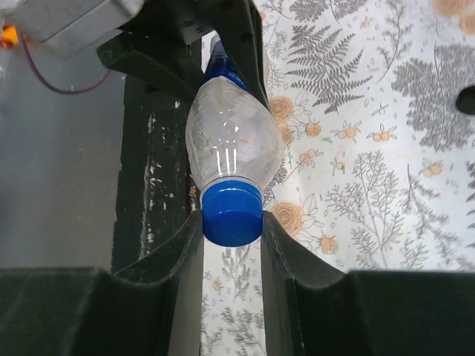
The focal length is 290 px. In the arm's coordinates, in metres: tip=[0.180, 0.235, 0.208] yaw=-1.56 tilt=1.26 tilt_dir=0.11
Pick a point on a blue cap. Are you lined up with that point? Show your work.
Blue cap: at (231, 203)
Going straight down, the gripper lands at: (235, 218)
Gap right in the image ≈ 0.005 m
Gap up in the image ≈ 0.002 m
Image right, in the arm's axes = (cos(yaw), sin(yaw)) = (cos(-1.56), sin(-1.56)) = (0.011, -1.000)
Image up, in the arm's axes = (-sin(yaw), cos(yaw)) = (1.000, 0.011)
Move = gap right · image right + gap up · image up = 0.005 · (0.011, -1.000) + 0.002 · (1.000, 0.011) = (0.002, -0.005) m
Goal = tip + move = (0.180, 0.235) + (0.002, -0.005) = (0.182, 0.230) m
Distance to move = √(0.002² + (-0.005)²) = 0.005 m
Lined up (within 0.02 m)? 0.005 < 0.02, so yes
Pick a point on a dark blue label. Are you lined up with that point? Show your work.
Dark blue label: at (221, 66)
Going straight down, the gripper lands at: (235, 218)
Gap right in the image ≈ -0.014 m
Gap up in the image ≈ 0.110 m
Image right, in the arm's axes = (cos(yaw), sin(yaw)) = (cos(-1.56), sin(-1.56)) = (0.011, -1.000)
Image up, in the arm's axes = (-sin(yaw), cos(yaw)) = (1.000, 0.011)
Move = gap right · image right + gap up · image up = -0.014 · (0.011, -1.000) + 0.110 · (1.000, 0.011) = (0.110, 0.015) m
Goal = tip + move = (0.180, 0.235) + (0.110, 0.015) = (0.290, 0.250) m
Distance to move = √(0.110² + 0.015²) = 0.111 m
Lined up (within 0.02 m)? 0.111 ≥ 0.02, so no
